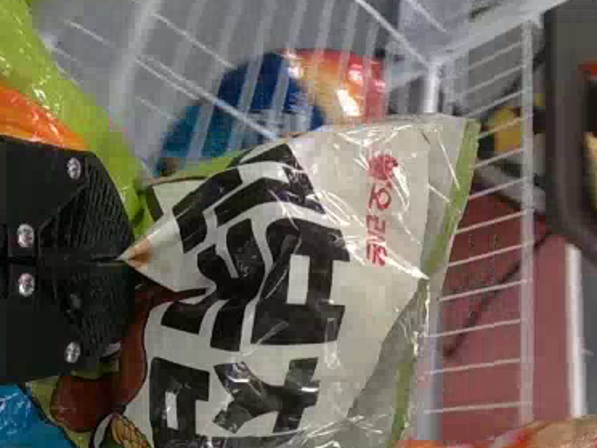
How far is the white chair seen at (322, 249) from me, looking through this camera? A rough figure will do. I don't see the white chair anywhere in the frame.
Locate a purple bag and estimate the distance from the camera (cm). The camera can't see the purple bag from here.
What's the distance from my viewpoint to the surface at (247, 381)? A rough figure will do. 16 centimetres
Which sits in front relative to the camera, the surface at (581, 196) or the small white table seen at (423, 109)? I can't find the small white table in this picture.
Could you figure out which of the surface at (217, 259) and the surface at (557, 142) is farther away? the surface at (557, 142)
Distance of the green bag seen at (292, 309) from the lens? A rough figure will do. 17 centimetres
